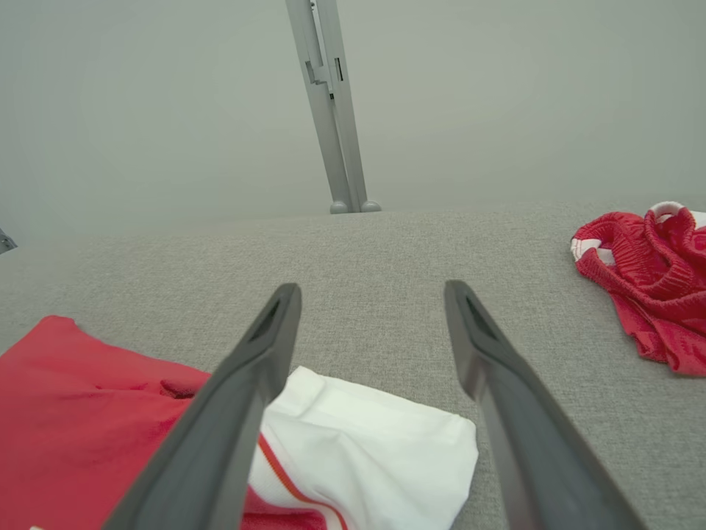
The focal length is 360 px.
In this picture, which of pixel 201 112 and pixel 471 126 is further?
pixel 201 112

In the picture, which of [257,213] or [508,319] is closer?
[508,319]

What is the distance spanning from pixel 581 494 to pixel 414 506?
11.7 cm

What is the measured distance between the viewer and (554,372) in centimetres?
21.4

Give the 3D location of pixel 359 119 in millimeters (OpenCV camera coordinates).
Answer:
(11, -258, 641)

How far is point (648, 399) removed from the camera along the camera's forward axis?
192 millimetres

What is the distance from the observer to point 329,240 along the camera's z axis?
386mm

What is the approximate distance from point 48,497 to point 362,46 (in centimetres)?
63.2

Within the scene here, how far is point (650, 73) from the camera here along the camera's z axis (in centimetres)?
50.9

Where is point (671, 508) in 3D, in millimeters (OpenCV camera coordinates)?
(142, 109, 153)

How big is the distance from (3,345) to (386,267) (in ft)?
1.193

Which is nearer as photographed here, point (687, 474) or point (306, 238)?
point (687, 474)

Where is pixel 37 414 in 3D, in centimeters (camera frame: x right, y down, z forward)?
(-18.3, 8.7, 20.7)

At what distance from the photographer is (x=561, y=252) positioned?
0.306 metres

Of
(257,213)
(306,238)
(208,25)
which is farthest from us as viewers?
(257,213)

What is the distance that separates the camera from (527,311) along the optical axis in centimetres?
25.6

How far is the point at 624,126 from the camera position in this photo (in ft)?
1.836

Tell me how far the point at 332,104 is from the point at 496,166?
1.027ft

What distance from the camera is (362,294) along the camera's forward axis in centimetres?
29.7

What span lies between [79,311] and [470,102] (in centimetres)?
60.1

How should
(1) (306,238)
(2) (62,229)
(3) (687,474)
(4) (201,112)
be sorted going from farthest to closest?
(2) (62,229) → (4) (201,112) → (1) (306,238) → (3) (687,474)

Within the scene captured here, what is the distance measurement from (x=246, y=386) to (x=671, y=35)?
70.9cm

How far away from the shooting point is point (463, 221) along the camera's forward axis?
38.3 cm
